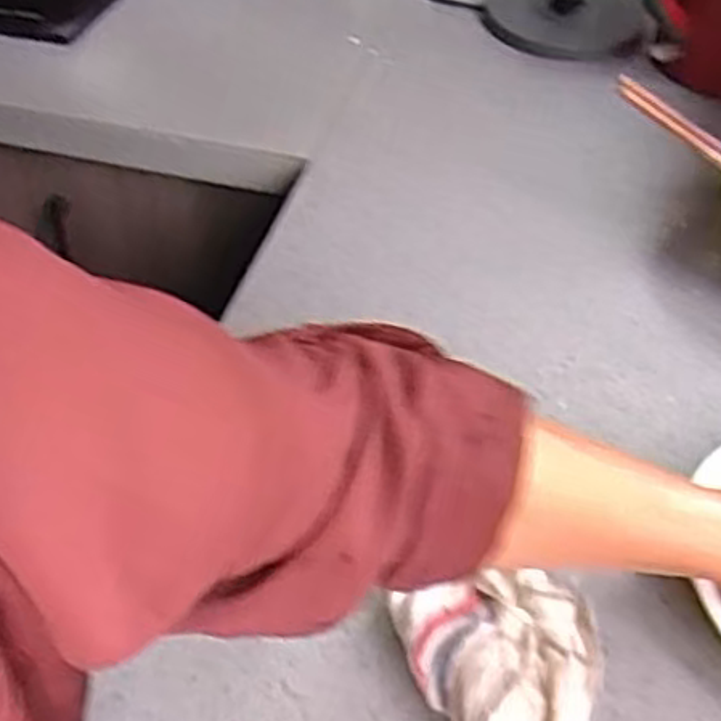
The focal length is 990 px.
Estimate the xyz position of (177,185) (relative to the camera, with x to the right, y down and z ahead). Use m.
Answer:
(-0.164, -0.158, 0.872)

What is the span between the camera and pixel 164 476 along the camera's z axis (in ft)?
0.905

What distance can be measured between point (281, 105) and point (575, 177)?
0.271 metres

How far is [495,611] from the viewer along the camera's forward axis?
50.8 centimetres

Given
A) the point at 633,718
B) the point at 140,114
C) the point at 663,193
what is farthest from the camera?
the point at 140,114

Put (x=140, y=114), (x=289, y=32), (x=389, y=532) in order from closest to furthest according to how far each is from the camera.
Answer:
1. (x=389, y=532)
2. (x=140, y=114)
3. (x=289, y=32)

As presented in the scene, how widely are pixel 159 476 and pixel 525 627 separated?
289mm

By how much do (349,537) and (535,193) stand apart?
1.600 ft

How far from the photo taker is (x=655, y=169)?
2.581ft

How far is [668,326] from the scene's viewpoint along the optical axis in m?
0.685

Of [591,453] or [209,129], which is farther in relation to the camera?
[209,129]

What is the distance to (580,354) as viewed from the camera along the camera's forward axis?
66.3 cm

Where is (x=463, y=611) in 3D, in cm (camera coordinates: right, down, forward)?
(5.0, 12.0, 50.5)

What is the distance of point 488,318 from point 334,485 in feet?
1.147

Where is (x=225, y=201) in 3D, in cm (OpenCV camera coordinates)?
(-12.0, -14.2, 86.8)

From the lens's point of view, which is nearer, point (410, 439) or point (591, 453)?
point (410, 439)

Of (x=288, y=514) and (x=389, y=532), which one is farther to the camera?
(x=389, y=532)

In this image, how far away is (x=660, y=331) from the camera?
68.0 cm

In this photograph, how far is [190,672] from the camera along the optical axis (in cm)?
51.4

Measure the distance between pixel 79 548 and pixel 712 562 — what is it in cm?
27.7

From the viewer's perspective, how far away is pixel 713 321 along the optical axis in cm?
68.7

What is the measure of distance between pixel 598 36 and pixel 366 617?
662 mm

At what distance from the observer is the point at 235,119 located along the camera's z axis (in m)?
0.846
